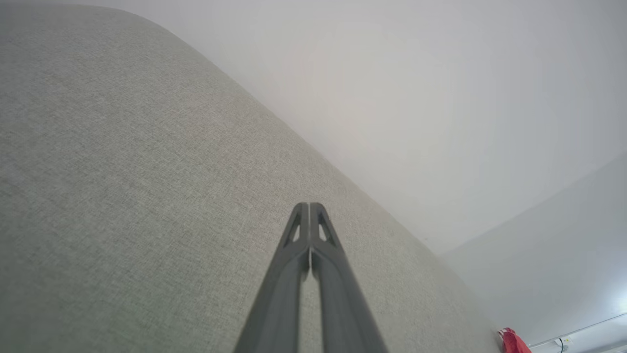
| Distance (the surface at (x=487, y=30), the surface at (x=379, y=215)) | 17 inches |
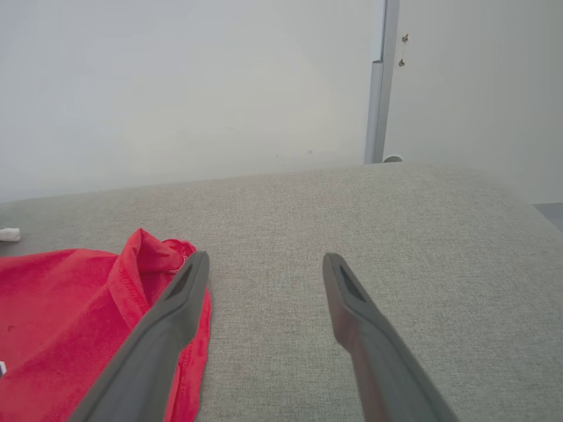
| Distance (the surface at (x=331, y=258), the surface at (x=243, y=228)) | 8 inches |
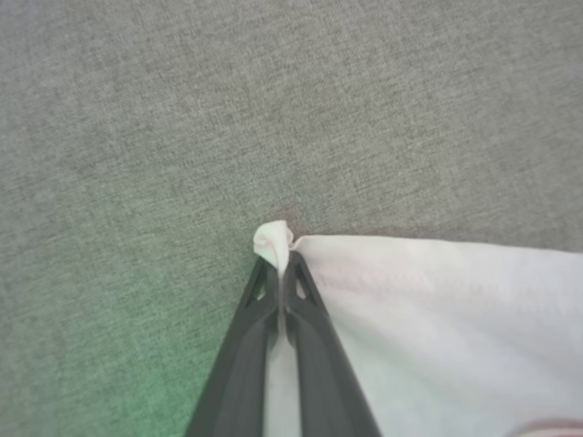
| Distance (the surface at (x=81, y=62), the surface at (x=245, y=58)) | 2 inches |
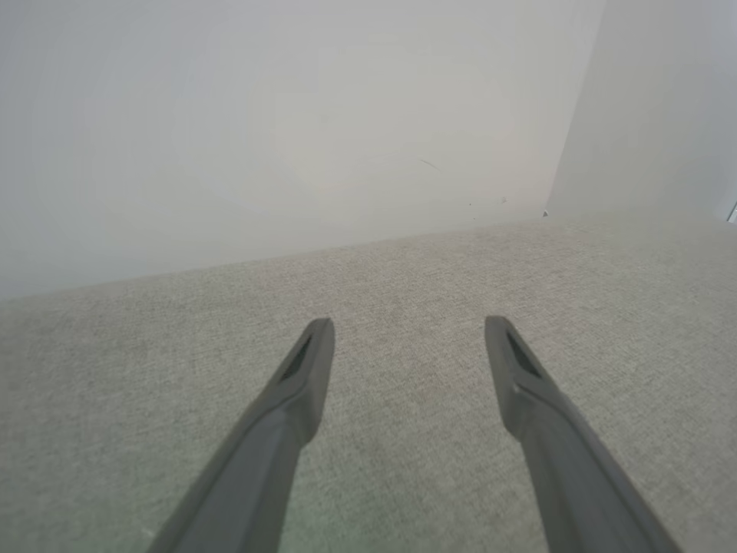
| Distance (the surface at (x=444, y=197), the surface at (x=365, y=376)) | 16 inches |
